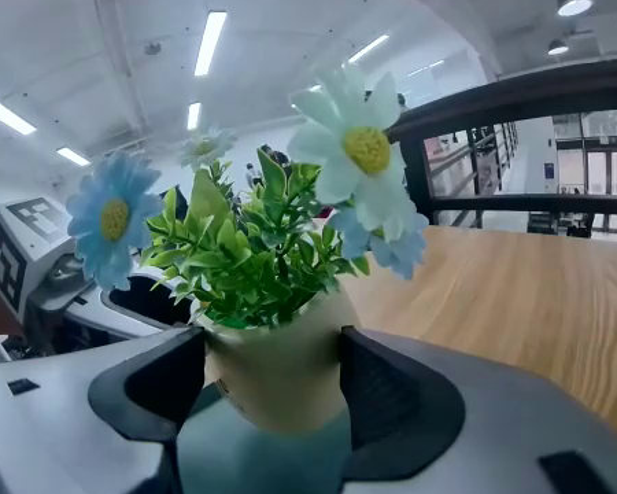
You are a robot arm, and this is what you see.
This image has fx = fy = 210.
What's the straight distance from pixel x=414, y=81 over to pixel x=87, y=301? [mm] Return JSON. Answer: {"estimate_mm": 5477}
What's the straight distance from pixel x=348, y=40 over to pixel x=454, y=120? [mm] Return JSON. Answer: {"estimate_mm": 5172}
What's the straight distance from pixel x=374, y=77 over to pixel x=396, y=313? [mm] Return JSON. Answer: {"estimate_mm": 5507}
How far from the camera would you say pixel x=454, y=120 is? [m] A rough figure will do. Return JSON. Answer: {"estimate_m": 0.36}
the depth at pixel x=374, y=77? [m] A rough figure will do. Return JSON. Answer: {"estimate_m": 3.85}
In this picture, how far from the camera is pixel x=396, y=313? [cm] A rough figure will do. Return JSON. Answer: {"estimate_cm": 25}
